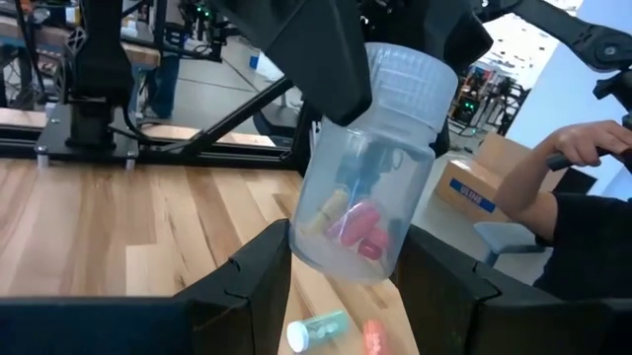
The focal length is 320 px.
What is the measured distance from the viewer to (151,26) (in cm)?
153.1

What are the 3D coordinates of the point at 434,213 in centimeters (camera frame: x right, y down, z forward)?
(110.1, 31.5, 301.0)

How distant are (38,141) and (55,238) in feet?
0.66

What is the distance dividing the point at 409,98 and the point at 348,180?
1.09 inches

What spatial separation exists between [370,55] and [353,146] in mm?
25

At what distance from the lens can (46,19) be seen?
1.24 m

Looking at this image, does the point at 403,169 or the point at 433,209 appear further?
the point at 433,209

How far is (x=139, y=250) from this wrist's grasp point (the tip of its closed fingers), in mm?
337

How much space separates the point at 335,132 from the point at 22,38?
161.1cm

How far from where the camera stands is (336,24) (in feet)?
0.28

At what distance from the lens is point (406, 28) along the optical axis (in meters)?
0.12

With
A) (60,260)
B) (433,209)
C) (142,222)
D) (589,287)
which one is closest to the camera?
(60,260)

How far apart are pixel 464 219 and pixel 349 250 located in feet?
10.94

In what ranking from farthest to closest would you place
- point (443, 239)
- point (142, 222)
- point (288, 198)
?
1. point (443, 239)
2. point (288, 198)
3. point (142, 222)

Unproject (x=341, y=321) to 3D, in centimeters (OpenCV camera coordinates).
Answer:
(2.4, 15.0, 33.8)

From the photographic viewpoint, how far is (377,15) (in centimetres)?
12.7

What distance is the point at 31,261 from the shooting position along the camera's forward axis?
31.0cm

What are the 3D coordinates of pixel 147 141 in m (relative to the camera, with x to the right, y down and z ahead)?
(-0.292, -0.066, 0.545)

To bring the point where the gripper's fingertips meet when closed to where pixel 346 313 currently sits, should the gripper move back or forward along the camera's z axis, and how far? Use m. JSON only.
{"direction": "forward", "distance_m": 0.235}

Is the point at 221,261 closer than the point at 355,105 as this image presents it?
No

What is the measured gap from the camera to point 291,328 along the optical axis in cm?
31.0

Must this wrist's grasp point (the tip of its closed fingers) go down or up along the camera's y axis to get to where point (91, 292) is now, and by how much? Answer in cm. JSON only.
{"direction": "down", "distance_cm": 8.8}

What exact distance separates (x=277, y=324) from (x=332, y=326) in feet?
0.90

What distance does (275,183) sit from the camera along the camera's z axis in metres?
0.61

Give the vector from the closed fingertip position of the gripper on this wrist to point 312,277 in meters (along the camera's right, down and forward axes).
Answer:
(-0.017, 0.106, 0.300)

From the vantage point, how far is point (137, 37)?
4.804 feet

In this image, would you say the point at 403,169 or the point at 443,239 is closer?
the point at 403,169
